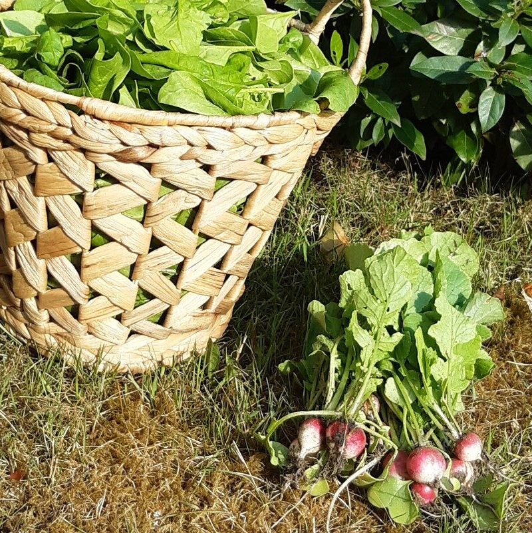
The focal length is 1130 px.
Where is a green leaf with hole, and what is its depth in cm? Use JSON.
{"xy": [452, 36], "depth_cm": 107.3}
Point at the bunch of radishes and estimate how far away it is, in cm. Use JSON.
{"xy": [435, 467], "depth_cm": 83.0}
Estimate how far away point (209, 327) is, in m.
0.95
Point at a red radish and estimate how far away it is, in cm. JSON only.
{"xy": [425, 464], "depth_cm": 82.9}
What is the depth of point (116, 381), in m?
0.92
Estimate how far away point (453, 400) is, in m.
0.88
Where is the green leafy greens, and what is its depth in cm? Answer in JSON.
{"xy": [397, 355], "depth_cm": 88.2}
